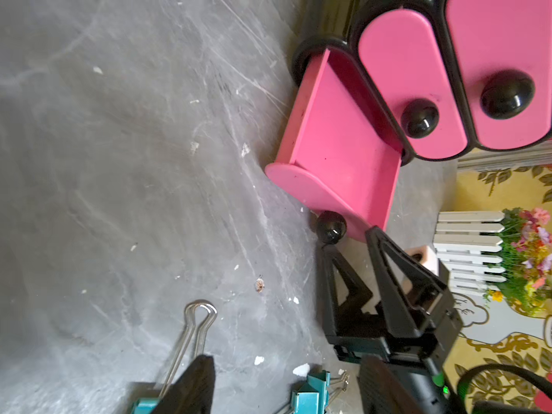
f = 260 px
Operator: jaws right of the pink top drawer seen at (x=502, y=34)? Return a boolean.
Robot: false
Operator: As pictured, are the gripper fingers to the right or the left of the black knob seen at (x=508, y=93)?
Robot: left
